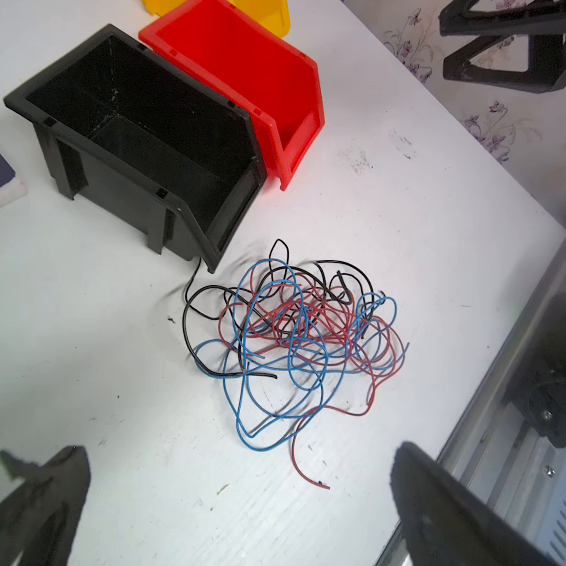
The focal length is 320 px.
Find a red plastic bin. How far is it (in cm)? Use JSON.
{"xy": [216, 44], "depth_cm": 36.0}
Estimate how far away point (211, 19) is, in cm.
34.2
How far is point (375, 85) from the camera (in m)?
0.502
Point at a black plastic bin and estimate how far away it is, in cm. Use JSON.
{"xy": [147, 144], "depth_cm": 32.7}
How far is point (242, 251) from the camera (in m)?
0.314
